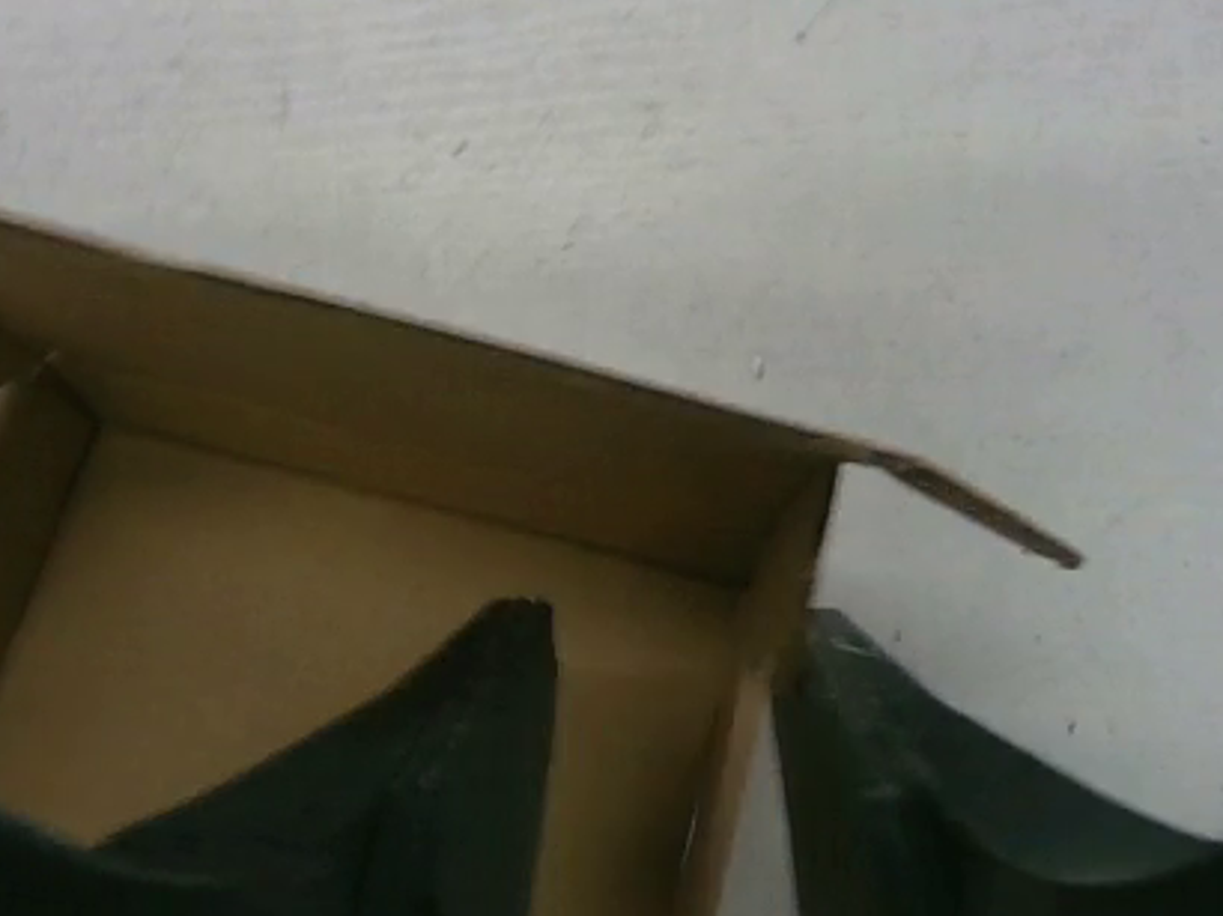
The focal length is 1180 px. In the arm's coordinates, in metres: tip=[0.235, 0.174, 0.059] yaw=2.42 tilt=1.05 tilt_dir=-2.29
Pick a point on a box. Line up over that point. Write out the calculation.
Box: at (240, 496)
Spot straight below the gripper: (646, 601)
Offset right in the image ≈ -0.072 m
Offset up in the image ≈ 0.018 m
Image right, in the arm's axes = (cos(yaw), sin(yaw)) = (cos(2.42), sin(2.42)) = (-0.751, 0.661)
Image up, in the arm's axes = (-sin(yaw), cos(yaw)) = (-0.661, -0.751)
Move = offset right · image right + offset up · image up = -0.072 · (-0.751, 0.661) + 0.018 · (-0.661, -0.751) = (0.042, -0.061) m
Target = tip + move = (0.235, 0.174) + (0.042, -0.061) = (0.277, 0.113) m
Distance to move = √(0.042² + (-0.061)²) = 0.074 m
Lined up before the move (within 0.02 m)? 0.074 ≥ 0.02, so no
